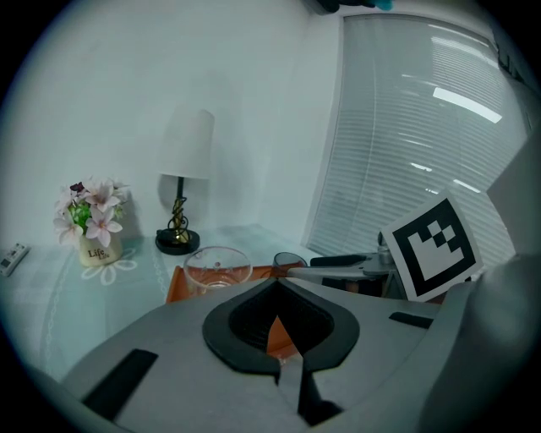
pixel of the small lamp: <179, 214>
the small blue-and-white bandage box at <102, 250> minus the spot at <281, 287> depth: Small blue-and-white bandage box not found
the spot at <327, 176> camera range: 19.4 inches
